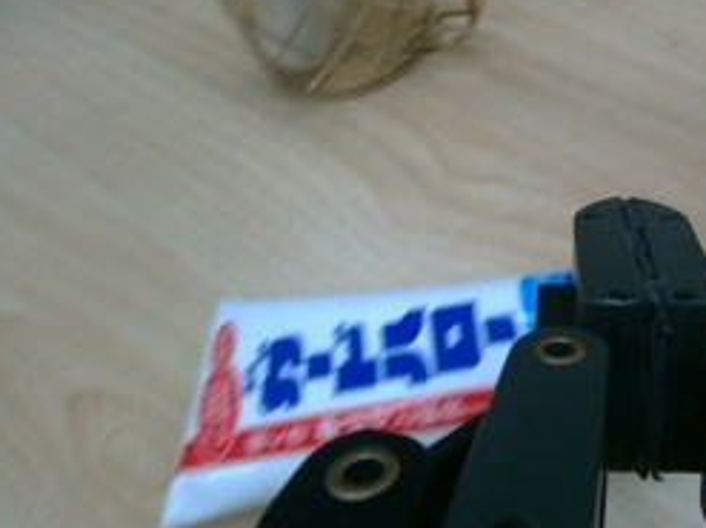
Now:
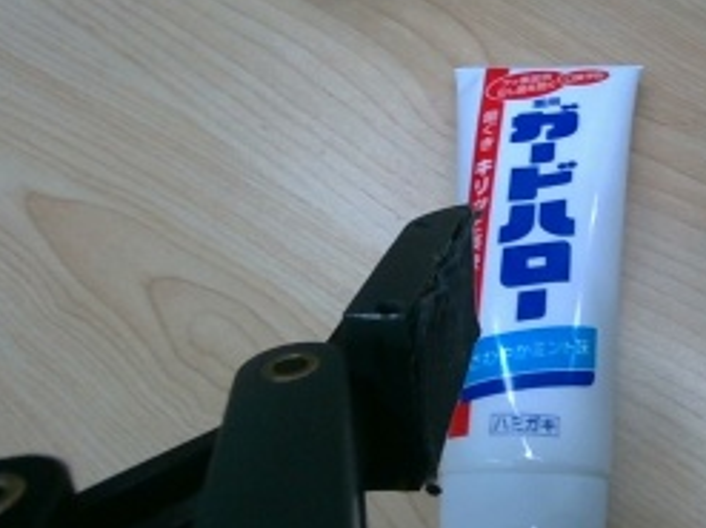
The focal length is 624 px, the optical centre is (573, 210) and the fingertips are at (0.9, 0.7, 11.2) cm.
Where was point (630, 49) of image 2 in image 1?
[580, 143]
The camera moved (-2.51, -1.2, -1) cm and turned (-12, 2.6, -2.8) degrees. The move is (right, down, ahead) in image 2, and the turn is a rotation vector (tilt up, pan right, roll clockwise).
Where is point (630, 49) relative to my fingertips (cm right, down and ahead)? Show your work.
Match in image 1: (580, 143)
Lens distortion: small
Without the rotation = (580, 143) rotated by (12, -2.6, 2.8) degrees = (558, 5)
Parallax in x = 558 − 630 = -72 px
Pixels from centre = 558 − 573 = -15 px
Depth = (focal length × move right − pixels from centre × move ahead) / parallax = (624 × (-2.51) − (-15) × (-1)) / (-72) = (-1566.24 − 15) / (-72) = -1581.24 / (-72) = 22.0 cm
Right of the camera = (x − centre x) × depth / focal length = (630 − 573) × 22.0 / 624 = 2.0 cm
Down from the camera = (y − centre y) × depth / focal length = (49 − 210) × 22.0 / 624 = -5.7 cm
From the fingertips = (right, down, depth) − fingertips = (2.0, -5.7, 22.0) − (0.9, 0.7, 11.2) = (1.1, -6.4, 10.8) cm
Between the fingers? no
